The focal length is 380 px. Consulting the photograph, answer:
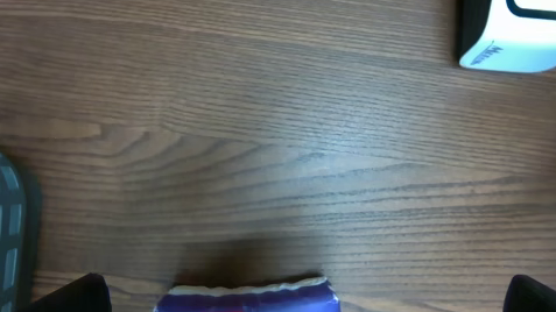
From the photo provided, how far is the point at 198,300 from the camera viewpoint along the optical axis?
271mm

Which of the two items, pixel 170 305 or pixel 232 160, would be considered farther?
pixel 232 160

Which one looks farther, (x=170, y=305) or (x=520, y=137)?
(x=520, y=137)

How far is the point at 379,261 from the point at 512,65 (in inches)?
8.16

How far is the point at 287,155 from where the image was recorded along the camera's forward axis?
328mm

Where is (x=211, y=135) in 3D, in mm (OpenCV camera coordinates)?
(-56, -17, 327)

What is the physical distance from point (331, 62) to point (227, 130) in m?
0.109

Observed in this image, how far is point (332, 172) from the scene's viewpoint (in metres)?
0.328

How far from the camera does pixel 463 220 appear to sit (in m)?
0.328

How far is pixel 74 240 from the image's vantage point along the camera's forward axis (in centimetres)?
31.8

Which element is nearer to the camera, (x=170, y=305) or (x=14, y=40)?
(x=170, y=305)

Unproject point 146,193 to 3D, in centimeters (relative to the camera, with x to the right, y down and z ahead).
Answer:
(-10.9, 3.2, 32.2)

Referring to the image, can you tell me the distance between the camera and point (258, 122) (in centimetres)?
32.9

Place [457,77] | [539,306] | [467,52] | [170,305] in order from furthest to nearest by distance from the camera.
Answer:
[457,77] > [467,52] > [170,305] > [539,306]

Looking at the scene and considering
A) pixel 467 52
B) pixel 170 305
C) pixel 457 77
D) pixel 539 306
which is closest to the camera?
pixel 539 306

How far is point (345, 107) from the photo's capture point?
1.087 feet

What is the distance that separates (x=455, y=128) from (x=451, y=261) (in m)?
0.119

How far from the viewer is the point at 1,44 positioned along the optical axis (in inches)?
12.88

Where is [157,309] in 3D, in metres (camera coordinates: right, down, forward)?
(-0.081, 0.104, 0.258)

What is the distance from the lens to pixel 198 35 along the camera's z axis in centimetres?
33.2

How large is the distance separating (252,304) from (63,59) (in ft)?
0.831

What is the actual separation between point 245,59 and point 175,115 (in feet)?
0.252

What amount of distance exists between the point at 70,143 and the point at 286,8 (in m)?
0.216
